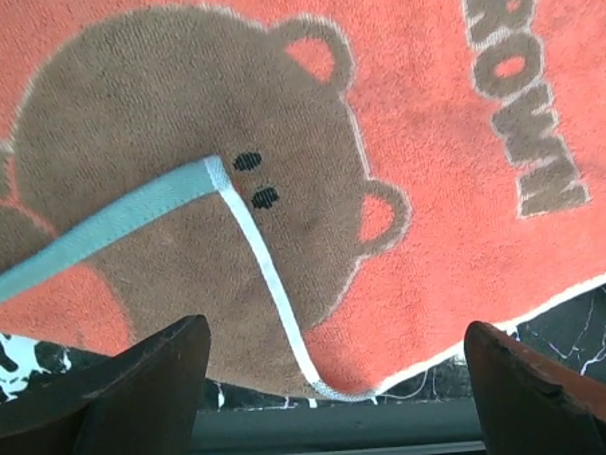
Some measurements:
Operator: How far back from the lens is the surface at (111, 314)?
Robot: around 23.8 cm
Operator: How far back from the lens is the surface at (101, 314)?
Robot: around 23.6 cm
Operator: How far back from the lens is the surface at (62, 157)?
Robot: around 22.2 cm
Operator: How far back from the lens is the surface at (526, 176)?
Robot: around 26.2 cm
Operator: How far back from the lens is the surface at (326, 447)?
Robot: around 27.9 cm
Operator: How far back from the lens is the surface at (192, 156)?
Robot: around 23.1 cm
